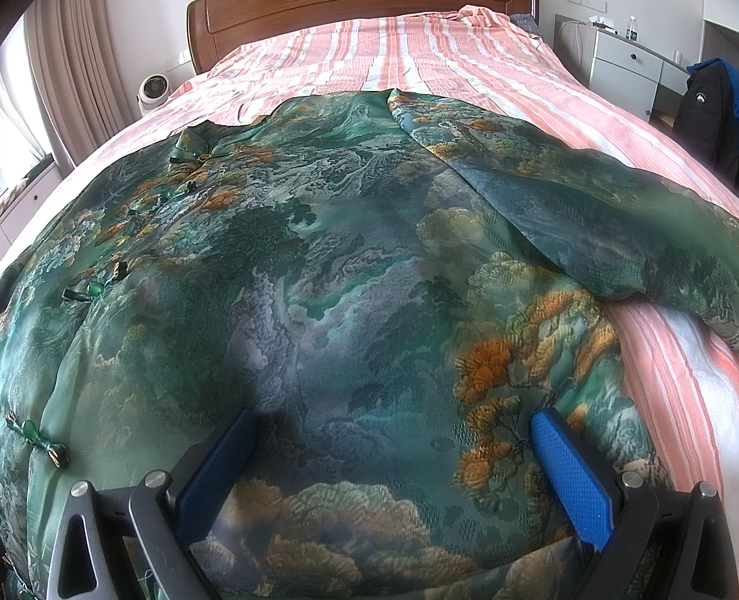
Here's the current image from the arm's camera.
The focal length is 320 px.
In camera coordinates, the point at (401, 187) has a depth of 128mm.
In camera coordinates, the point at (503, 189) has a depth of 122mm.
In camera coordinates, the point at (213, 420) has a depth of 85mm.
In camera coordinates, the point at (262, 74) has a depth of 706mm.
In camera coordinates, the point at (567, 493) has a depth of 58mm.
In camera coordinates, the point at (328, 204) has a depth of 128mm.
